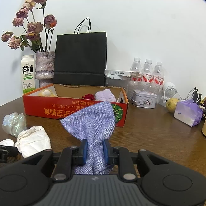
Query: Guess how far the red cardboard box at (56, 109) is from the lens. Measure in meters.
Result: 0.319m.
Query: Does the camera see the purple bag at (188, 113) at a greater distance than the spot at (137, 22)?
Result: No.
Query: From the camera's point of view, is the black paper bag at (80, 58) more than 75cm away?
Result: No.
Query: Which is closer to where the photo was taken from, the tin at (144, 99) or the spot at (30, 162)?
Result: The spot at (30, 162).
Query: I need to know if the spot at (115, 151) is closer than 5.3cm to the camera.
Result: No.
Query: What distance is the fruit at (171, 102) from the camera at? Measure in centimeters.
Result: 45.6cm.
